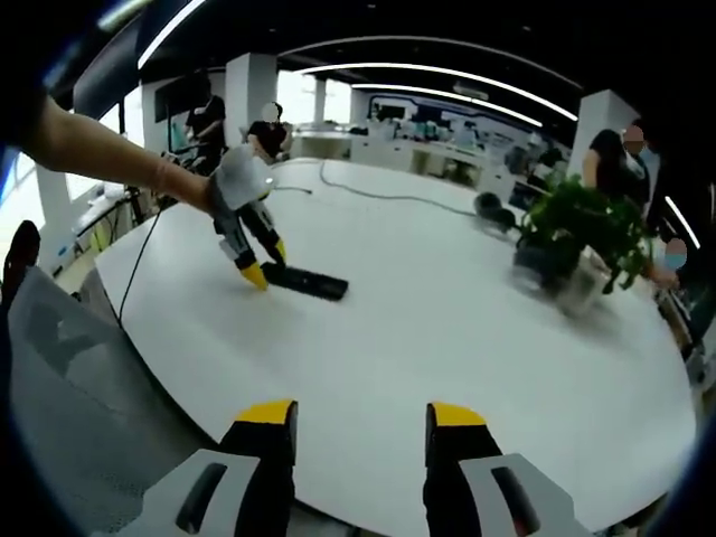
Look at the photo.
From the look of it, point (433, 207) is 67 centimetres from the camera.
From where the picture was taken, point (521, 344) is about 29 centimetres away.
The camera's distance to point (501, 431) comes out to 19 centimetres.
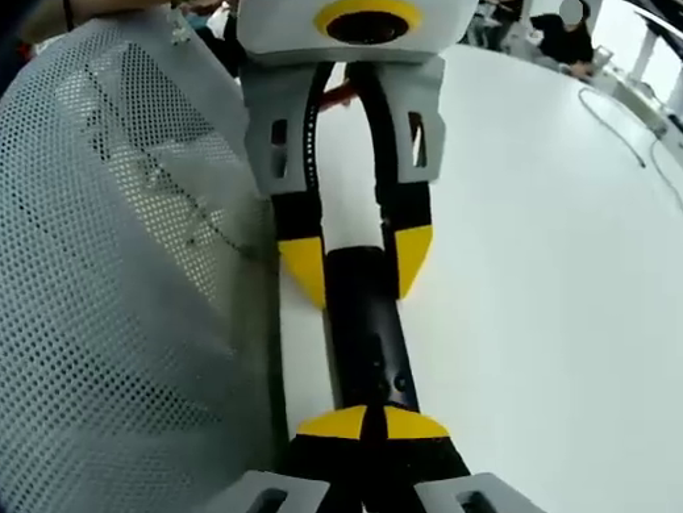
From the look of it, point (362, 58) is 9 centimetres from the camera.
From where the picture was taken, point (511, 232) is about 19 centimetres away.
The camera's distance to point (274, 104) comes out to 10 centimetres.
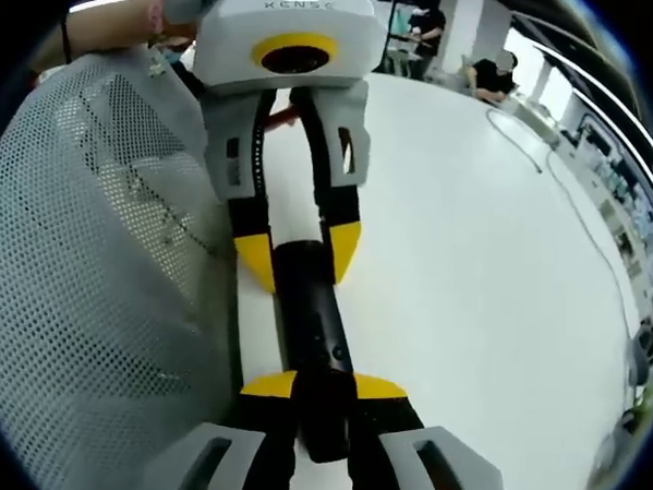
From the look of it, point (462, 319) is 16 centimetres from the camera.
From where the picture was taken, point (446, 363) is about 14 centimetres away.
The camera's distance to point (415, 242) comes out to 20 centimetres.
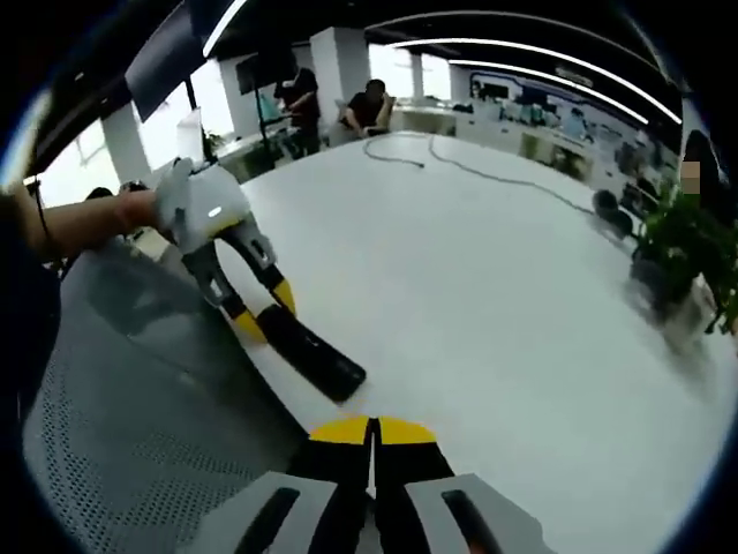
From the look of it, point (224, 216) is 16 centimetres from the camera.
From where the picture was taken, point (362, 215) is about 44 centimetres away.
The camera's distance to point (533, 223) comes out to 40 centimetres.
